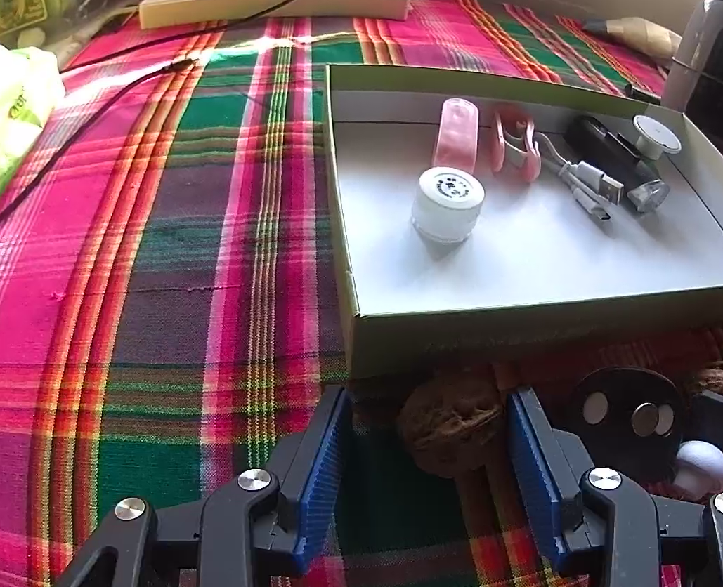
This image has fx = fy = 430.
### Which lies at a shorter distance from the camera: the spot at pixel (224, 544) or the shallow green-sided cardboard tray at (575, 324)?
the spot at pixel (224, 544)

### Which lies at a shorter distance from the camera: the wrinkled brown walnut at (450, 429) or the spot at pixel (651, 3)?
the wrinkled brown walnut at (450, 429)

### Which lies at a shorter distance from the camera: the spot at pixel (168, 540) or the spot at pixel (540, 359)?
the spot at pixel (168, 540)

